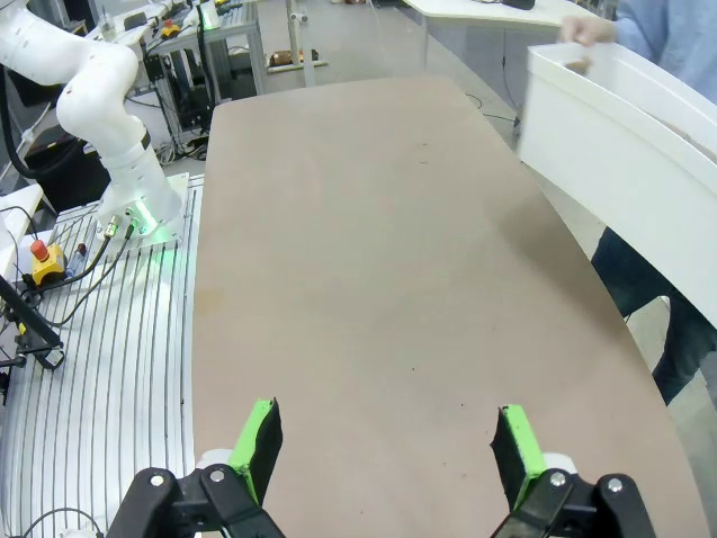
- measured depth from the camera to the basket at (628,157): 14.8 in
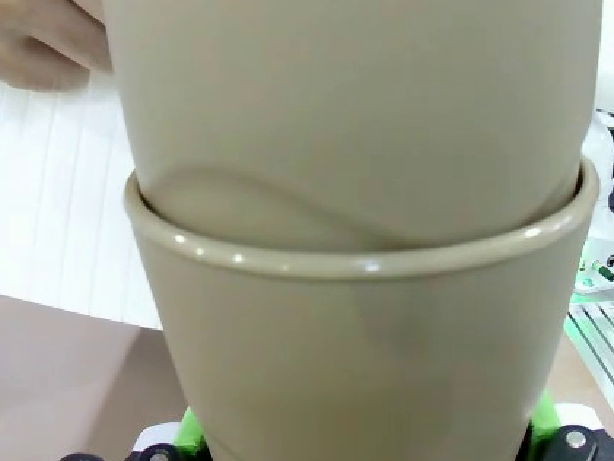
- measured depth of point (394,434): 3.0 in
